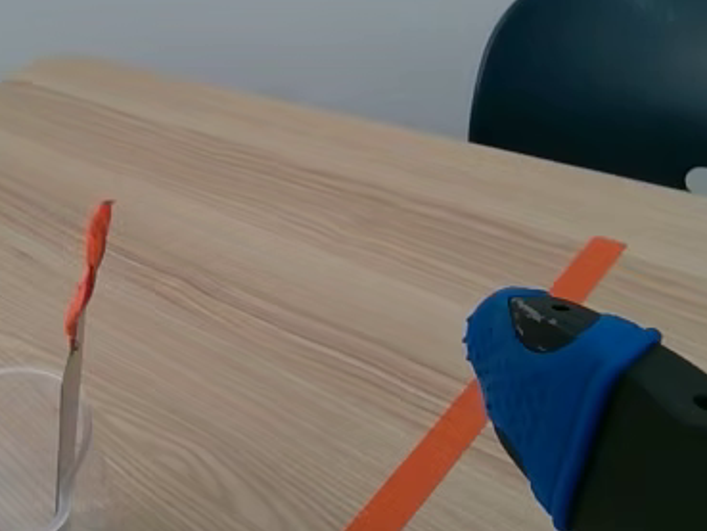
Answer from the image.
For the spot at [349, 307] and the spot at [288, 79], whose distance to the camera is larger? The spot at [288, 79].
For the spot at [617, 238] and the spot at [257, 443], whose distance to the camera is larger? The spot at [617, 238].
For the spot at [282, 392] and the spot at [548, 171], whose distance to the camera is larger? The spot at [548, 171].
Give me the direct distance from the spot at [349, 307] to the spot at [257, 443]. 10.5 centimeters.
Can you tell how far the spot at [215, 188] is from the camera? 56.4 centimeters.
